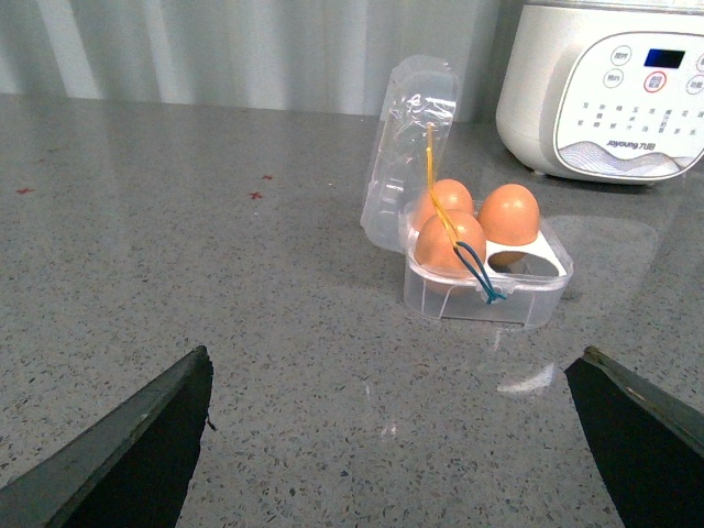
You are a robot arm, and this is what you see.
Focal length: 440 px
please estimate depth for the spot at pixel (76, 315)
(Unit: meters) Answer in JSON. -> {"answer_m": 0.257}
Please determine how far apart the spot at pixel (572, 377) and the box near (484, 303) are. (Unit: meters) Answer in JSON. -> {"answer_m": 0.161}
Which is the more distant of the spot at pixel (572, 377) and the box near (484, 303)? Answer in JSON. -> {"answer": "box near (484, 303)"}
